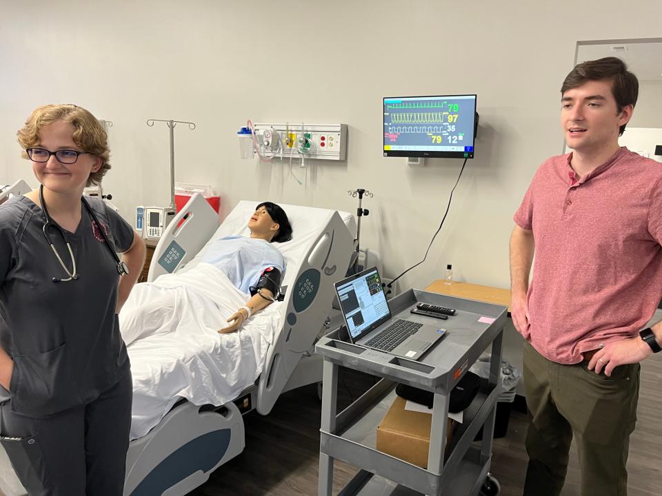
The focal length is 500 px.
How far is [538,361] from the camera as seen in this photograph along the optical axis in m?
1.61

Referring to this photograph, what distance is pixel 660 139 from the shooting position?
5914 millimetres

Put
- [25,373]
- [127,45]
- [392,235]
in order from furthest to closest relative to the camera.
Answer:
[127,45]
[392,235]
[25,373]

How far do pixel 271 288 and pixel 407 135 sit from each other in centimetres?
122

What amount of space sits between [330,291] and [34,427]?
1.58 m

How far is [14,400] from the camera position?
1.21 metres

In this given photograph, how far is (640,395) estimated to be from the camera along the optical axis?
3.27m

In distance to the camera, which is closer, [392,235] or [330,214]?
[330,214]

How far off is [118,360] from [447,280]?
2100 millimetres

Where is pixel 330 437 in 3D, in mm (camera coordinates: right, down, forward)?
(-1, 617, 1629)

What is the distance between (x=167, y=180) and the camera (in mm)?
4137

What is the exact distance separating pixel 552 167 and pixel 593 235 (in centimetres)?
30

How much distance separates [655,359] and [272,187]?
3257mm

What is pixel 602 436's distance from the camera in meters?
1.46

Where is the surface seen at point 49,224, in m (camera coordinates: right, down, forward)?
(-0.68, -0.06, 1.22)

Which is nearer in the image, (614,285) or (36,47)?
(614,285)

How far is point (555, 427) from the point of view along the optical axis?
5.52ft

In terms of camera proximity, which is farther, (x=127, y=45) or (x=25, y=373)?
(x=127, y=45)

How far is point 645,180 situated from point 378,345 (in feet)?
2.88

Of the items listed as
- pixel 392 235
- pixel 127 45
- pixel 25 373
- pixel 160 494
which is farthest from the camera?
pixel 127 45

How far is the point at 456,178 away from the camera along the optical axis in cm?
300

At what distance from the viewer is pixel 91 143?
1.25 metres

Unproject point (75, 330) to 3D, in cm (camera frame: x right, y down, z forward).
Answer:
(-64, 21, 124)
